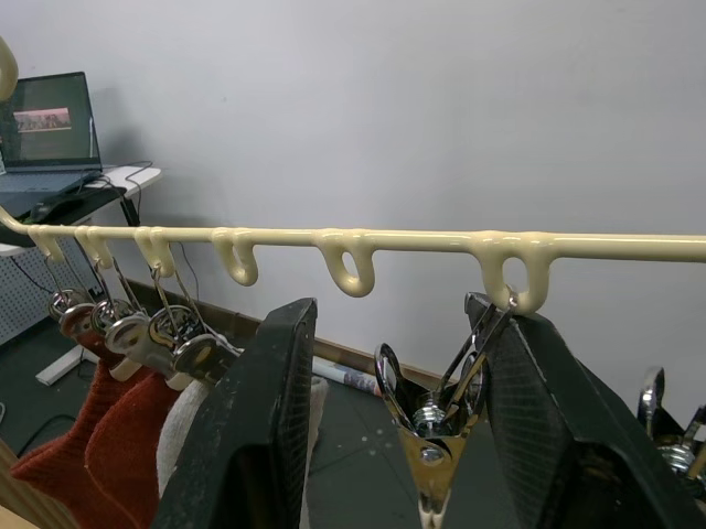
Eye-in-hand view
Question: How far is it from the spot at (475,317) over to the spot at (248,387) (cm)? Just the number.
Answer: 5.0

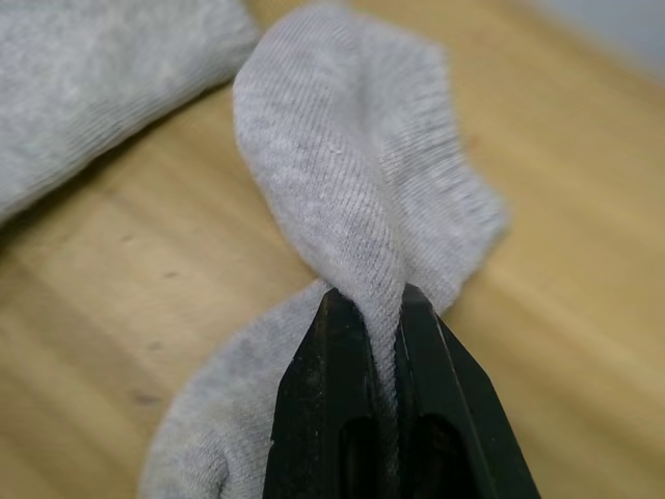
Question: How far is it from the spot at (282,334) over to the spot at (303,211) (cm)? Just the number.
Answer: 3.4

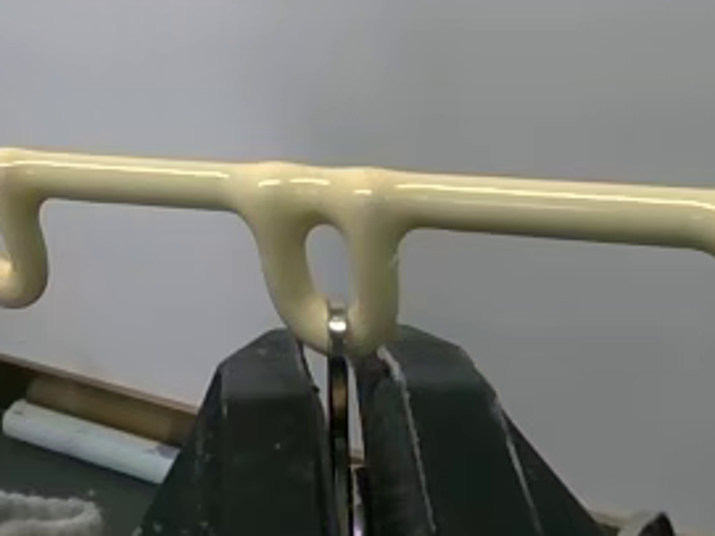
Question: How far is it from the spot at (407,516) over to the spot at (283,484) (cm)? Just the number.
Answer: 0.9

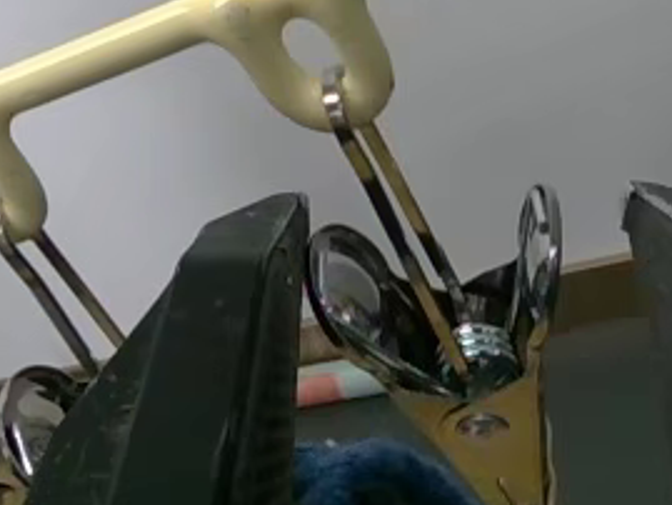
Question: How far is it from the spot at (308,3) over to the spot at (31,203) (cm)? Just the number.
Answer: 6.4

